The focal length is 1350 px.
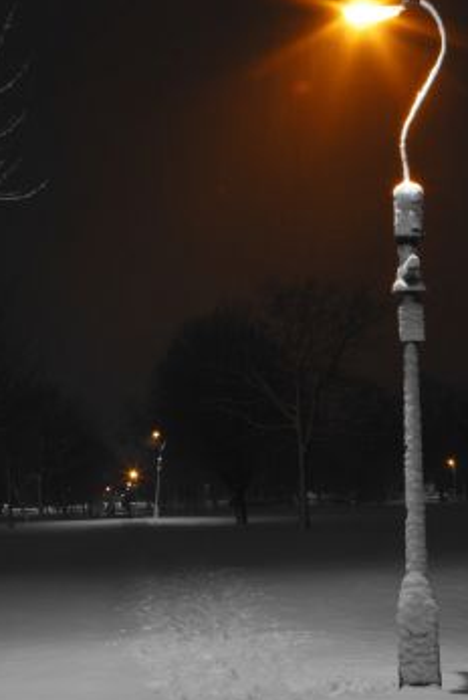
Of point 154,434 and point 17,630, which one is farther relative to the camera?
point 154,434

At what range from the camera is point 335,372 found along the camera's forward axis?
56.3 meters

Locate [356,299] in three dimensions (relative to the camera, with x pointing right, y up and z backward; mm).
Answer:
(4987, 2080, -56012)

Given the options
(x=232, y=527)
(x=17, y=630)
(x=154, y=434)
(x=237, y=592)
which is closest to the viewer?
(x=17, y=630)

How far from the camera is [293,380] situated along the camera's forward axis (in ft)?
188

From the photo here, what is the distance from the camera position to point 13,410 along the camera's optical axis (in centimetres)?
7220

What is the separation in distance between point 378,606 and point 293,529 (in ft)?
124

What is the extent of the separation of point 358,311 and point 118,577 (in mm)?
28177

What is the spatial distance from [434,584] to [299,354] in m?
31.0

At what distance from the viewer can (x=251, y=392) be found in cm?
6626

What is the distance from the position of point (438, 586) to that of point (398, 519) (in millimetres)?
42268

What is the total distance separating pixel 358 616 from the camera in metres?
19.9

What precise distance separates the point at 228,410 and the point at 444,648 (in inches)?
1705

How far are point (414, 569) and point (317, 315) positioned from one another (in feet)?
144

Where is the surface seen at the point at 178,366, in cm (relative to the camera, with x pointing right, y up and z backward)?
(-306, -89, -7465)

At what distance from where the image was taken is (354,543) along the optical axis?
4306 centimetres

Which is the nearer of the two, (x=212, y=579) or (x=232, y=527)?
(x=212, y=579)

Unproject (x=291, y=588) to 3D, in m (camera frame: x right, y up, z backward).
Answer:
(1.04, -4.34, -25.11)

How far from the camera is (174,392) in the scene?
7388cm

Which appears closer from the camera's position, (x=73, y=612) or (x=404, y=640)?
(x=404, y=640)

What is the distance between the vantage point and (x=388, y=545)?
1611 inches

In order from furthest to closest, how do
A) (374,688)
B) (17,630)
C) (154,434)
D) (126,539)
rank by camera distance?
(154,434), (126,539), (17,630), (374,688)

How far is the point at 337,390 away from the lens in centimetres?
5809
